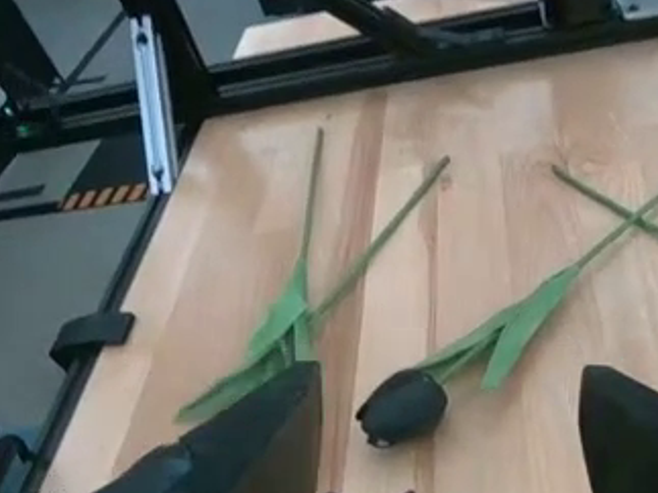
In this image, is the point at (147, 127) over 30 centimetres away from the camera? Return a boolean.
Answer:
true
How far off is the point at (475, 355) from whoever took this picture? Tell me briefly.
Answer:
35.7 centimetres, roughly.
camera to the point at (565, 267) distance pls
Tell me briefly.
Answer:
38.5 centimetres from the camera.
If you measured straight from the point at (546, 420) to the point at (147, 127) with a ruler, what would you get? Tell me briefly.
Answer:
Around 41.9 centimetres, point to point.
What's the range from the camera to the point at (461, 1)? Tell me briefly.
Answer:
Roughly 66.5 centimetres.
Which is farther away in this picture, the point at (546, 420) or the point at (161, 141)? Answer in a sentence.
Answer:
The farther one is the point at (161, 141).
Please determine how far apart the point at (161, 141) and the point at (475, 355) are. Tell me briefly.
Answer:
35.2 centimetres
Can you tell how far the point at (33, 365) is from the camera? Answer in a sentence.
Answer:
I'd say 172.4 centimetres.
